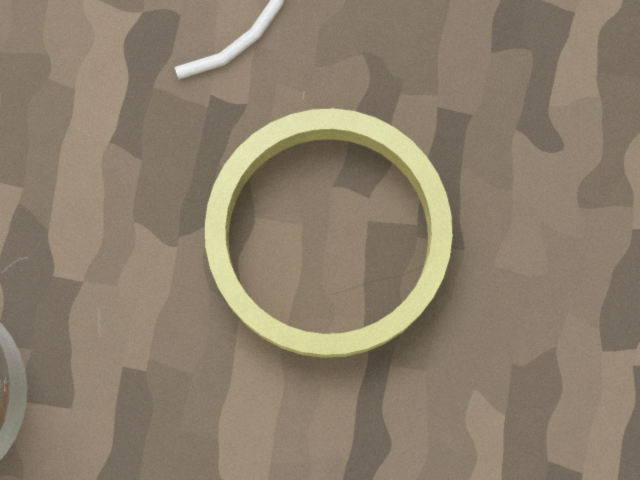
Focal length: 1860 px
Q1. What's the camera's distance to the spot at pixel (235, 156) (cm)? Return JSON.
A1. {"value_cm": 68.7}

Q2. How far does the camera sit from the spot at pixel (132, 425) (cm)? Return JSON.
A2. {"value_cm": 70.0}

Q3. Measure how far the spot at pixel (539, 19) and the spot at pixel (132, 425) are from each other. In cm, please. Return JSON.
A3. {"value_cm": 22.0}

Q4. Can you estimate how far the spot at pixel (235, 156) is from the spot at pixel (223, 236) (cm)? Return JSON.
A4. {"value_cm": 3.0}

